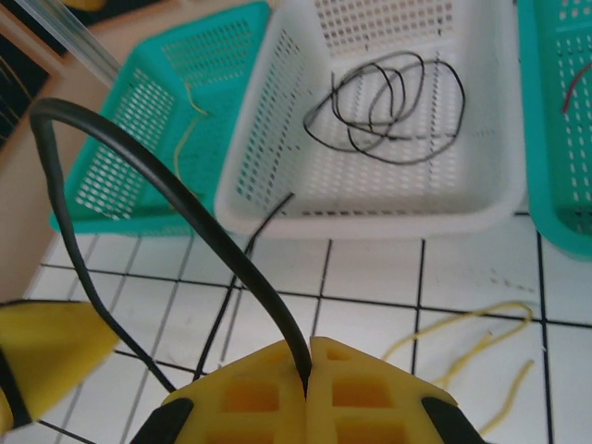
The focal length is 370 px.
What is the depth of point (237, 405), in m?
0.071
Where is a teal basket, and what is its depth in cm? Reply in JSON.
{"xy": [202, 59], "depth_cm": 59.3}
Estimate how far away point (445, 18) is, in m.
0.445
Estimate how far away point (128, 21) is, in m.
0.668
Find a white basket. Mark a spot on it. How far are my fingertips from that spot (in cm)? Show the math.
Where the fingertips would meet: at (303, 360), depth ≈ 9.3 cm
White basket: at (352, 196), depth ≈ 42.1 cm
Forward = object depth − fingertip depth = 42.1 − 9.3 = 32.8 cm
Right of the fingertips ≈ 6.4 cm
Down from the fingertips ≈ -6.8 cm
Total distance = √(forward² + right² + down²) = √(32.8² + 6.4² + (-6.8)²) = 34.1 cm
